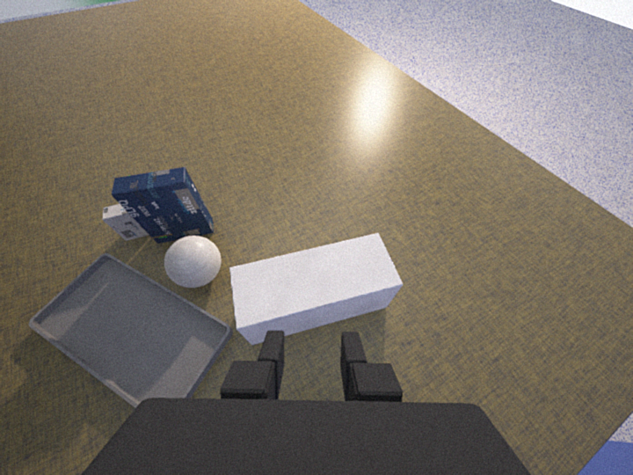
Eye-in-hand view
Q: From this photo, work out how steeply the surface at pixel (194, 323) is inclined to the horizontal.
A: 0 degrees
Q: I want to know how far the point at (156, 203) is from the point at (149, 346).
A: 17 centimeters
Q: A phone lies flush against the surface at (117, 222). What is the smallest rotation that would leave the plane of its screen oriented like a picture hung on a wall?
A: 0 degrees
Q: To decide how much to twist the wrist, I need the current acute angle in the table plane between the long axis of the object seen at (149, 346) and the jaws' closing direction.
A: 27 degrees
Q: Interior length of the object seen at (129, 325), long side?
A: 22 centimeters
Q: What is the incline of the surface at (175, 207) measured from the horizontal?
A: 90 degrees
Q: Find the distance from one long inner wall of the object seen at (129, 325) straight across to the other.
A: 11 centimeters
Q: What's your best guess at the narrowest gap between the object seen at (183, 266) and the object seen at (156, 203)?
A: 3 centimeters
